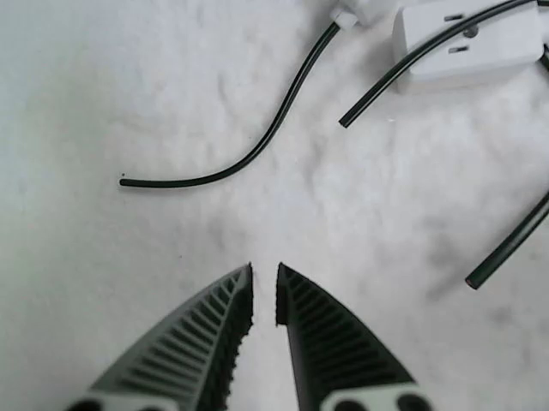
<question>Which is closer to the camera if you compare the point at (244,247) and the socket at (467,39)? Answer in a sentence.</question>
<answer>From the camera's viewpoint, the closer of the point at (244,247) and the socket at (467,39) is the socket at (467,39).</answer>
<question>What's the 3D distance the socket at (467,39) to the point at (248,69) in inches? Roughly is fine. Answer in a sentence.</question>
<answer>Between the socket at (467,39) and the point at (248,69), the distance is 3 in.</answer>
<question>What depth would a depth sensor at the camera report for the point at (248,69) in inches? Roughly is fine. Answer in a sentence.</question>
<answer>The point at (248,69) lies at roughly 6 in from the camera.</answer>
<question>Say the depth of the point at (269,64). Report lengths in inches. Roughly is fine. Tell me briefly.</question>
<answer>The depth of the point at (269,64) is 6 in.</answer>
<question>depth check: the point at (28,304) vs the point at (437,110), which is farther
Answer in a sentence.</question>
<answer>Between the point at (28,304) and the point at (437,110), the one lying at greater depth is the point at (28,304).</answer>
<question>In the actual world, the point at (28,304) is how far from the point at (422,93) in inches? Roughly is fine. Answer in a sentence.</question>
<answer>The direct distance between the point at (28,304) and the point at (422,93) works out to 7 in.</answer>
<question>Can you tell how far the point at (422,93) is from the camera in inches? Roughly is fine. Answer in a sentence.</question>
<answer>Measured from the camera, the point at (422,93) is 6 in away.</answer>
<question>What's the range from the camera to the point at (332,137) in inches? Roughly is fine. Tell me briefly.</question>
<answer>The point at (332,137) sits 6 in from the camera.</answer>
